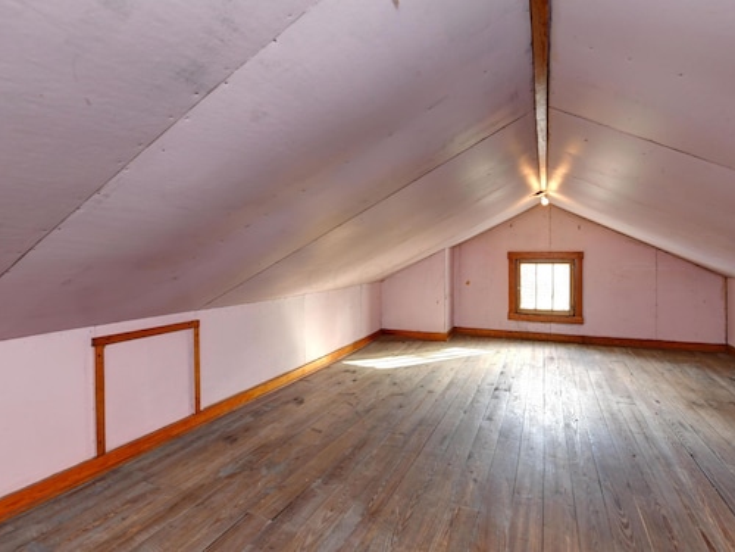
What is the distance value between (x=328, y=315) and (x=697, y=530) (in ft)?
13.0

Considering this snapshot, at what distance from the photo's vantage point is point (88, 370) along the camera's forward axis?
2587mm

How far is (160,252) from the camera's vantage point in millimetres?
1979

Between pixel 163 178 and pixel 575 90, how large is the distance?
1.69m

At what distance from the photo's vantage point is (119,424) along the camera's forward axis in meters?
2.74

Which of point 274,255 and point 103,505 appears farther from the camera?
point 274,255

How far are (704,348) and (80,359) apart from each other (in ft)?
22.1

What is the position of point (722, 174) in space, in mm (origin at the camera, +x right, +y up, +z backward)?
(1571, 449, -1734)

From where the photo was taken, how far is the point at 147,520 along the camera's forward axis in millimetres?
2094

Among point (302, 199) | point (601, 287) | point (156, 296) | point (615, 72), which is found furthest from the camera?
point (601, 287)

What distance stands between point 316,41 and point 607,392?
397 centimetres

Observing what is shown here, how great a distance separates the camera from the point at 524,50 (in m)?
1.59

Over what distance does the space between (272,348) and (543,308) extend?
14.1 feet

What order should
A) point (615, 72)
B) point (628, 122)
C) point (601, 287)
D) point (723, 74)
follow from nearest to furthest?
point (723, 74), point (615, 72), point (628, 122), point (601, 287)

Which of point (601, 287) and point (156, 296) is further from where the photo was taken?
point (601, 287)

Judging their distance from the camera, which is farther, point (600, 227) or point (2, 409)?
point (600, 227)

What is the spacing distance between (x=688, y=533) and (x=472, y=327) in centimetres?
493

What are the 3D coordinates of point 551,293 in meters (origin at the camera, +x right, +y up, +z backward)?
(2.90, -0.27, -6.35)

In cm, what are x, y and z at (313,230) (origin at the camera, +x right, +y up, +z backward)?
(-33, 29, -269)

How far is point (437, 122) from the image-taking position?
198 centimetres

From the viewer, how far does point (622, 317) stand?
572 cm

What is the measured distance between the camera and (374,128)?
178 centimetres

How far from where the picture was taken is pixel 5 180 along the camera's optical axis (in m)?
1.14
